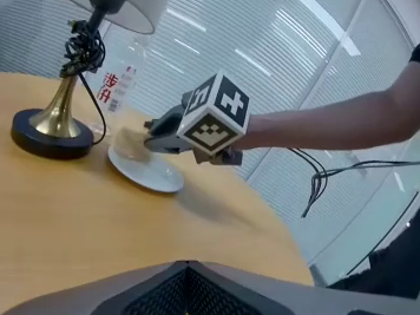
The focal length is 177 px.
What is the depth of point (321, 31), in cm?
68.6
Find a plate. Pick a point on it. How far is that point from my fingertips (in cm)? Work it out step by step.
Where the fingertips would meet: pixel (197, 253), depth ≈ 11.0 cm
Plate: pixel (150, 175), depth ≈ 32.2 cm
Ahead = object depth − fingertip depth = 32.2 − 11.0 = 21.2 cm
Right of the fingertips ≈ -7.1 cm
Down from the fingertips ≈ -4.6 cm
Straight-line distance = √(ahead² + right² + down²) = √(21.2² + (-7.1)² + (-4.6)²) = 22.8 cm
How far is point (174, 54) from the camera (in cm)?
79.8
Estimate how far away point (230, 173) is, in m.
0.702
